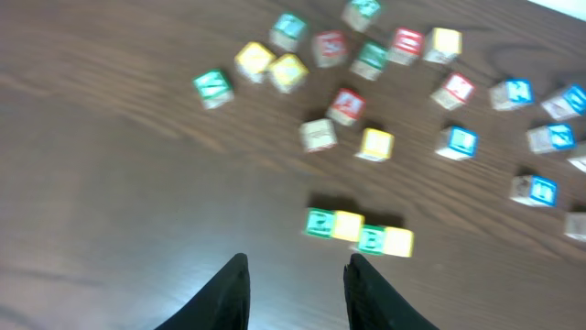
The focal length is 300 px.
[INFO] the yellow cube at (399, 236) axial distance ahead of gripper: 0.20 metres
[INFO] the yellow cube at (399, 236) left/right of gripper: Right
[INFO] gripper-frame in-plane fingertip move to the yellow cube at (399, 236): Right by 0.12 metres, then down by 0.15 metres
